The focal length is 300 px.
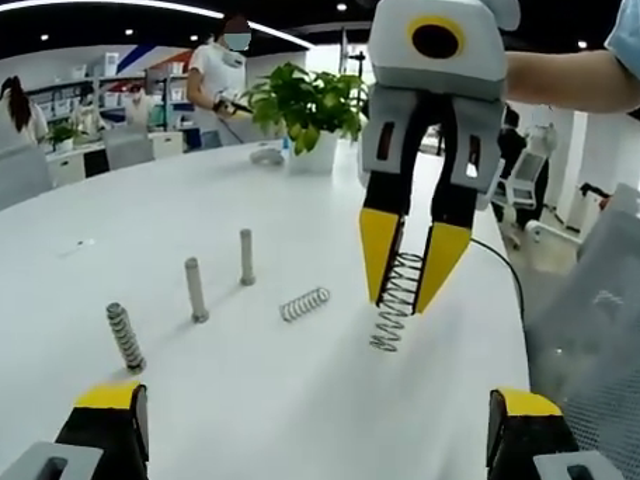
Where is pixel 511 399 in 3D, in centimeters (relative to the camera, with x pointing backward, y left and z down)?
(-8.1, -7.1, 5.8)

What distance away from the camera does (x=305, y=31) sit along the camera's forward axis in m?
4.838

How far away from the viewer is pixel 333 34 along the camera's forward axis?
493.0 centimetres

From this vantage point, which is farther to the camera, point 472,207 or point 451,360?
point 451,360

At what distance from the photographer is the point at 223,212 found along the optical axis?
0.503m

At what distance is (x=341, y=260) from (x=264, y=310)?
134 mm

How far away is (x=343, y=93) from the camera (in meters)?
0.727

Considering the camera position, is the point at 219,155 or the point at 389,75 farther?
the point at 219,155

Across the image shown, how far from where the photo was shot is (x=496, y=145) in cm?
13.5

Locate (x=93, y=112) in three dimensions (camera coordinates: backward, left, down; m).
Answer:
(-3.032, 3.239, -1.868)

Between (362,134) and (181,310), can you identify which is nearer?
(362,134)

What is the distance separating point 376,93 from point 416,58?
38 millimetres

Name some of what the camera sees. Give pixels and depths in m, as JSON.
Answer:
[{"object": "loose spring", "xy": [303, 305], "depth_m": 0.267}]

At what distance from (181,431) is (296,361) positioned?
0.102 m

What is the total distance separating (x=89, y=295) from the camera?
0.249 meters

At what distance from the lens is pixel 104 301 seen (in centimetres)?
24.6

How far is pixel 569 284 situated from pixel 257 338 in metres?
0.309

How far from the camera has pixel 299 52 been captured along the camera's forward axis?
5.485 metres
